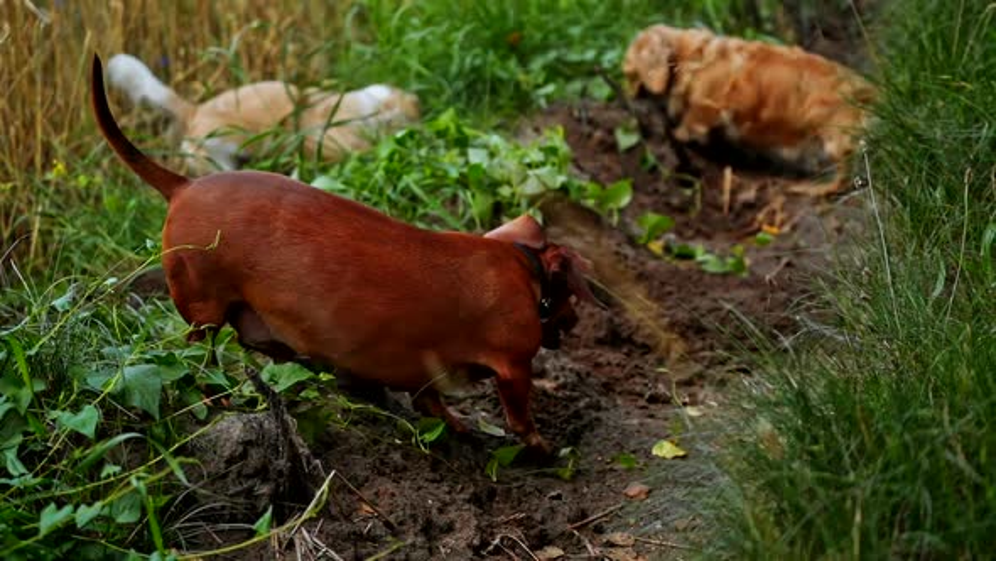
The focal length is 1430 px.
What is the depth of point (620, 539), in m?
3.760
